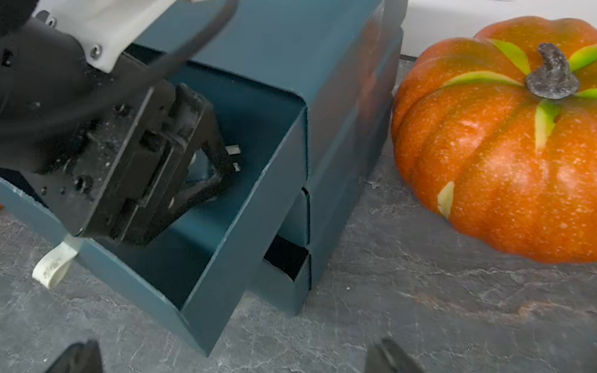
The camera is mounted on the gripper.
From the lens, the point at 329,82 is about 24 cm away.
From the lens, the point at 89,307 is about 38 cm away.
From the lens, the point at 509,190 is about 34 cm away.
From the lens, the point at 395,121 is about 42 cm away.
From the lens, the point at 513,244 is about 36 cm away.
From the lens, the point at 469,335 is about 37 cm away.
